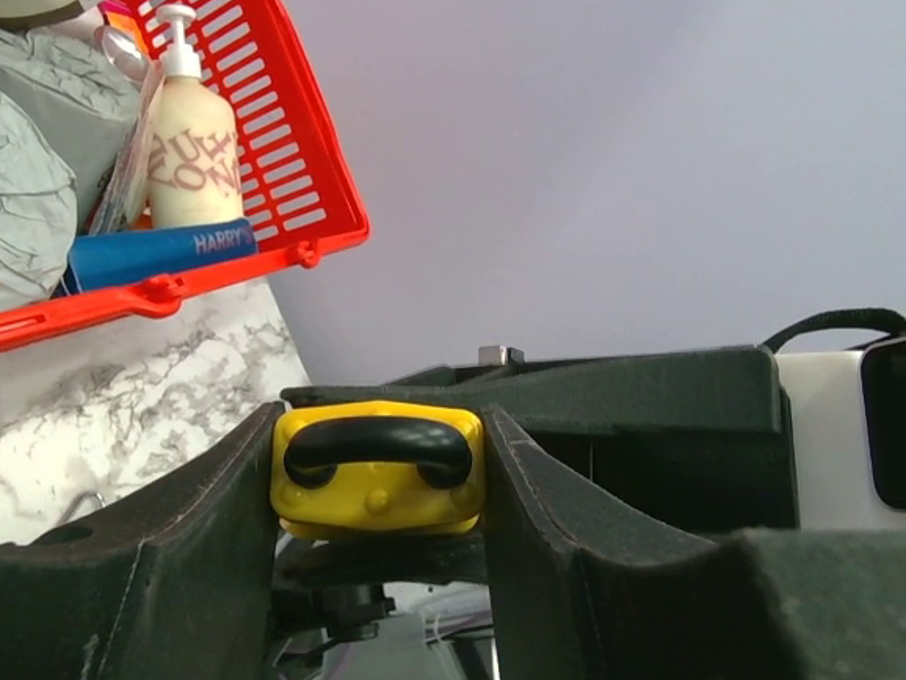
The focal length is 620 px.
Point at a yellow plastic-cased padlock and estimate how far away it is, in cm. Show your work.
Position in the image: (375, 495)
Edge pixels: (374, 401), (379, 531)
Size in pixels = √((379 − 374)² + (531 − 401)²) = 130 px
Physical size ≈ 2.6 cm
Distance = focal length × physical size ÷ size in pixels = 620 × 2.6 ÷ 130 = 12.4 cm
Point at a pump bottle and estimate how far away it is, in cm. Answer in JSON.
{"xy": [193, 174], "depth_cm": 49.7}
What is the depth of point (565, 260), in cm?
76.4
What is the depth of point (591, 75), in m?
0.707
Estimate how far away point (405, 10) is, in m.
0.750
